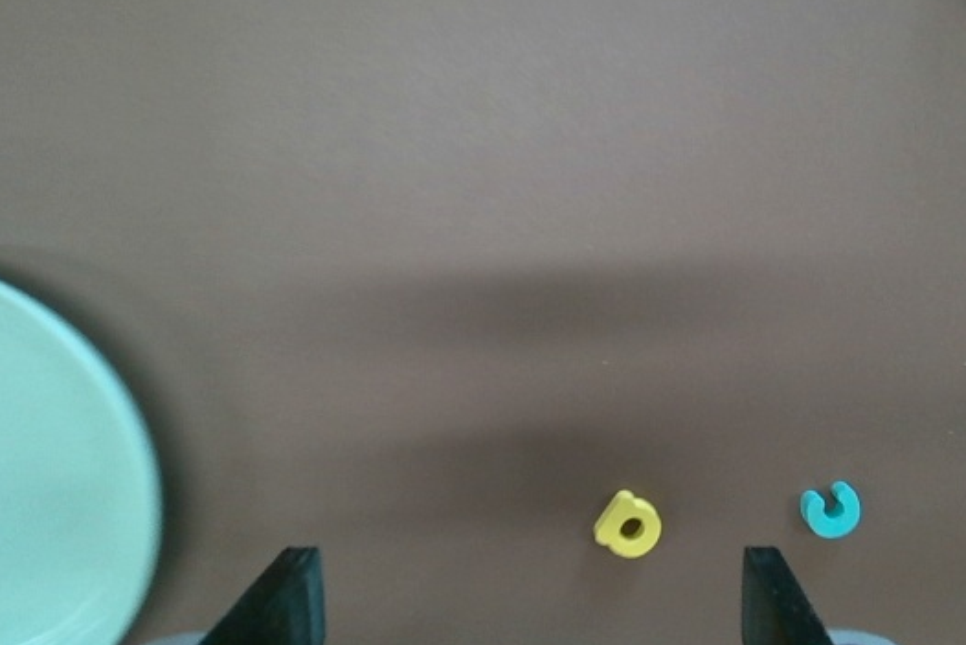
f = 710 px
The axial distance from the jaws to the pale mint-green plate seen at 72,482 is 4.6 in.
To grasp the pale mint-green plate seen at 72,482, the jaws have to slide left.
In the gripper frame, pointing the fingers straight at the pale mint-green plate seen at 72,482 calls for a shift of 7.6 in left and 0.9 in down.
